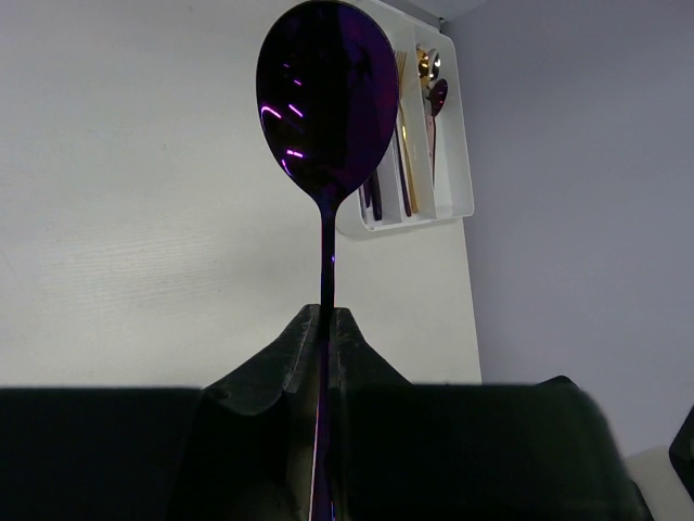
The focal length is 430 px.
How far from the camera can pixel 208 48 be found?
37.6 centimetres

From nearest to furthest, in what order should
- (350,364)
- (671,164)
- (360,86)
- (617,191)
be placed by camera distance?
(350,364)
(360,86)
(671,164)
(617,191)

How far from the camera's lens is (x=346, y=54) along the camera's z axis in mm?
113

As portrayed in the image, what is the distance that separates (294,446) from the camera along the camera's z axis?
0.06m

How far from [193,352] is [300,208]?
179 mm

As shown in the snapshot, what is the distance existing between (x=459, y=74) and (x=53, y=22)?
59.3 cm

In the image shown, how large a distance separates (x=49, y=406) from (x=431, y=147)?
0.63 m

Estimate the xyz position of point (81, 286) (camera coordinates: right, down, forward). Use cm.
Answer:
(-18.4, 1.3, 29.6)

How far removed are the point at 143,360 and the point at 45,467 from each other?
327 mm

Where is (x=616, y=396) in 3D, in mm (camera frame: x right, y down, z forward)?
(404, 191, 619)

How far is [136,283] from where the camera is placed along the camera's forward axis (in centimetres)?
32.3

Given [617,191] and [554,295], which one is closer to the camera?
[617,191]

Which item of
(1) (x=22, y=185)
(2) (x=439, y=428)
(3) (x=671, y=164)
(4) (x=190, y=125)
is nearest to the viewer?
(2) (x=439, y=428)

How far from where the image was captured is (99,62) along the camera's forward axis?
31.1 cm

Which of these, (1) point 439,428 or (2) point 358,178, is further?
(2) point 358,178

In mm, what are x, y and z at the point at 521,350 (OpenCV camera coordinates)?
(298, 138, 705)

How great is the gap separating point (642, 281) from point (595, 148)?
0.642 feet

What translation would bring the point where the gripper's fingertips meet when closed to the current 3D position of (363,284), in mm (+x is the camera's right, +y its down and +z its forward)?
(30, 4, 357)

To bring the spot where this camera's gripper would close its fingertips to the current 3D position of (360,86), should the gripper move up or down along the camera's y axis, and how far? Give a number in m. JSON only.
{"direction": "up", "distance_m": 0.066}

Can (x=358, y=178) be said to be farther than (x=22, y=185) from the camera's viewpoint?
No

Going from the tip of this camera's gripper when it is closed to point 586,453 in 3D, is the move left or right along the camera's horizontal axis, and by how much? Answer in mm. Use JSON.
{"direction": "right", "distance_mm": 24}

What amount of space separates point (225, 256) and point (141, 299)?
81 millimetres

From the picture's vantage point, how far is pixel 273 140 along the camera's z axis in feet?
0.40

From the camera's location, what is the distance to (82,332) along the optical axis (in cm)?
29.6

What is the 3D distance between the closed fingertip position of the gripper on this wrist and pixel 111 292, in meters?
0.23

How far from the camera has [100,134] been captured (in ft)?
1.02

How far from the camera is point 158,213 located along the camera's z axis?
0.34 m
